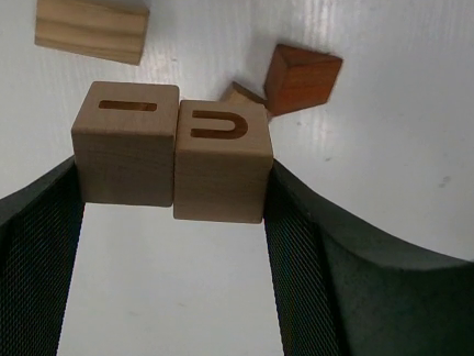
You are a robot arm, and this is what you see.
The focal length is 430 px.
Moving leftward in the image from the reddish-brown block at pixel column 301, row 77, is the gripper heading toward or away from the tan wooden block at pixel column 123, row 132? toward
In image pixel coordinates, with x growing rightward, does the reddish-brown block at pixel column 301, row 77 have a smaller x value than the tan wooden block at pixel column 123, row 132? no
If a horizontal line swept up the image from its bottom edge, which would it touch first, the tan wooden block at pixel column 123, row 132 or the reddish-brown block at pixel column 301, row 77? the tan wooden block
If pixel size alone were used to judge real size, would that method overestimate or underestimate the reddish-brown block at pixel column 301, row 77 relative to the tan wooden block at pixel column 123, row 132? underestimate
